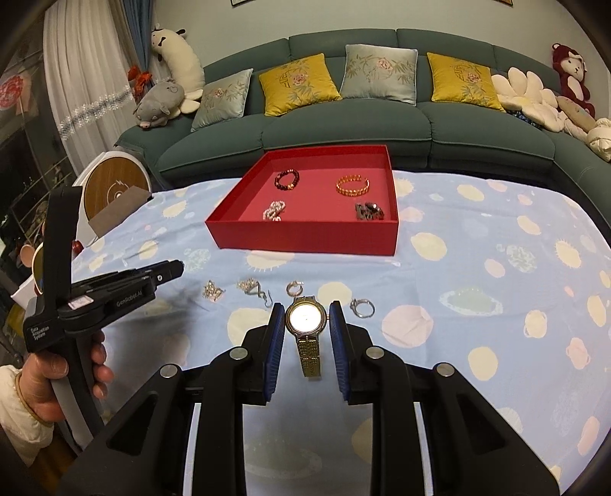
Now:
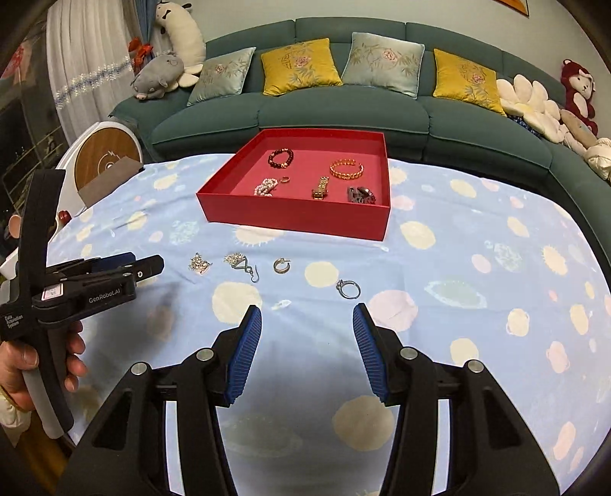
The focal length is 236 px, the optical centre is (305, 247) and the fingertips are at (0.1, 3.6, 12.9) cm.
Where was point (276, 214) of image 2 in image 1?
[285, 237]
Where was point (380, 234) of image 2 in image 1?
[390, 250]
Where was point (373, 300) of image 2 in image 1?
[388, 317]
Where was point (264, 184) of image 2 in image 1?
[272, 207]
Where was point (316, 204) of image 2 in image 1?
[325, 224]
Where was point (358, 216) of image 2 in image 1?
[367, 233]
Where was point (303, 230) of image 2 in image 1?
[314, 251]
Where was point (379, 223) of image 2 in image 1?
[389, 238]
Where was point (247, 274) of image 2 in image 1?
[261, 300]
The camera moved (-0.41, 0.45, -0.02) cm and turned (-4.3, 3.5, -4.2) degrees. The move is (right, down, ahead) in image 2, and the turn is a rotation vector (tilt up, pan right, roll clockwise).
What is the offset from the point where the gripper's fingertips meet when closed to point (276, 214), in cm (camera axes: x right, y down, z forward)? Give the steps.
Same point in image 1: (285, 237)
Lens distortion: small
Corrected for the turn = (285, 237) rotated by (4.3, -3.5, 4.2) degrees = (272, 217)
Parallax in x = 272 - 276 = -4 px, too small to triangulate
Depth: about 27.1 cm
Right of the camera = (x - centre x) * depth / focal length = (276 - 305) * 27.1 / 236 = -3.3 cm
Down from the camera = (y - centre y) * depth / focal length = (214 - 247) * 27.1 / 236 = -3.8 cm
Offset = (right, down, depth) - fingertips = (-3.3, -3.8, 27.1) - (0.1, 3.6, 12.9) = (-3.4, -7.4, 14.2) cm
Between the fingers? no
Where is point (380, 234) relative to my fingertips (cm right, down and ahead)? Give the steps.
Same point in image 1: (390, 250)
Lens distortion: small
Corrected for the turn = (390, 250) rotated by (4.3, -3.5, 4.2) degrees = (374, 238)
Parallax in x = 374 - 380 = -6 px, too small to triangulate
Depth: about 25.4 cm
Right of the camera: about 8.3 cm
Down from the camera: about -1.4 cm
Offset = (right, down, depth) - fingertips = (8.3, -1.4, 25.4) - (0.1, 3.6, 12.9) = (8.2, -5.0, 12.5) cm
Between the fingers? no
